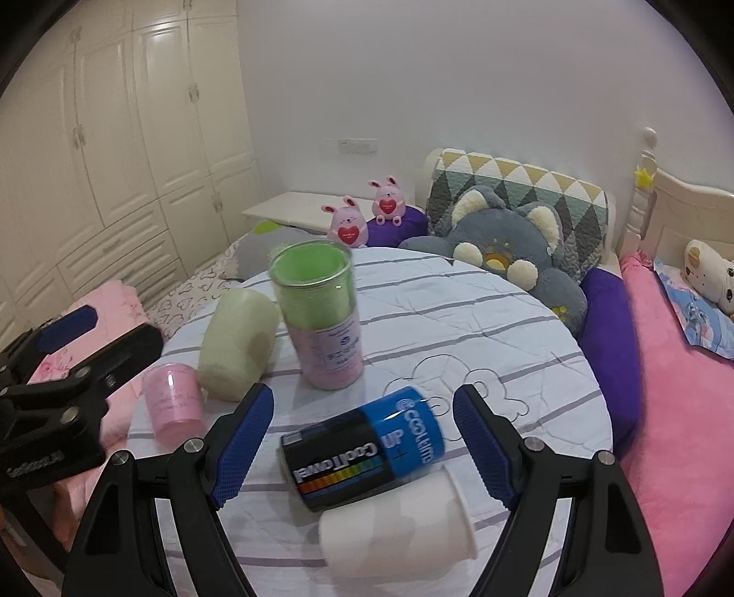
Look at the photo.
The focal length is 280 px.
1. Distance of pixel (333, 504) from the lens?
I'd say 16.1 cm.
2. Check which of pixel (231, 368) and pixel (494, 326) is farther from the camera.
Pixel (494, 326) is further.
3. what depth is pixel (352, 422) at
18.5 cm from the camera.
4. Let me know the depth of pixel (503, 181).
I'd estimate 80.4 cm.
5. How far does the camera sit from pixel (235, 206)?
The depth is 178.8 cm.
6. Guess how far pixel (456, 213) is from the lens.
Maybe 85.4 cm.
